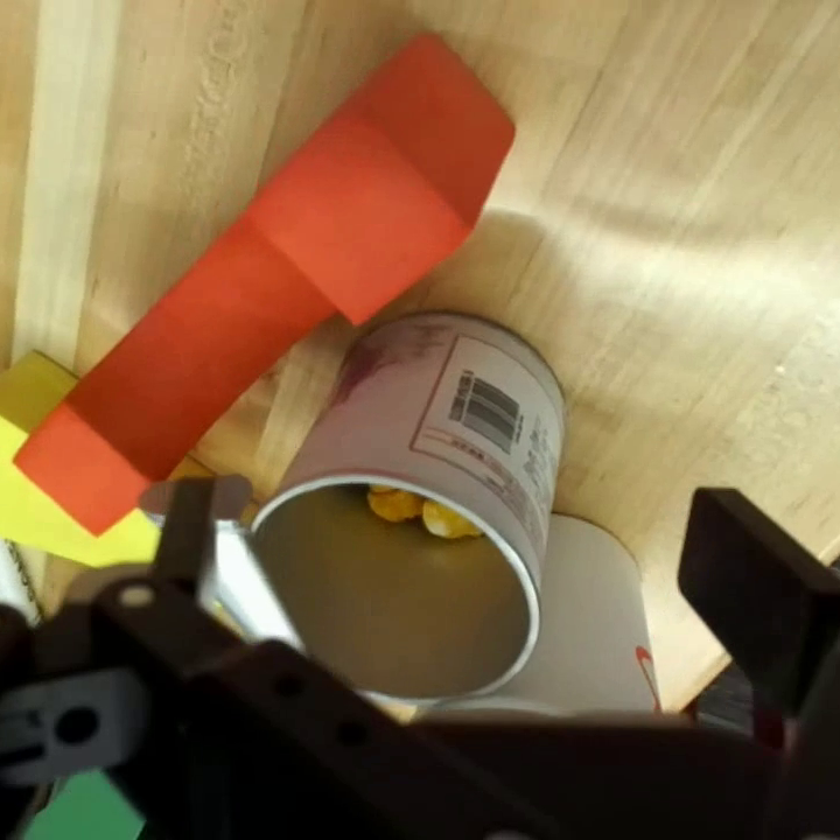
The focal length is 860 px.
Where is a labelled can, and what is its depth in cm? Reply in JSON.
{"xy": [413, 604], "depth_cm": 25.1}
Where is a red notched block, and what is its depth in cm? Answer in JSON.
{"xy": [366, 208], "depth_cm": 17.1}
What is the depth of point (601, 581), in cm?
26.0
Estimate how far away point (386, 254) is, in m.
0.17
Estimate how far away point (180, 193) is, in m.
0.27
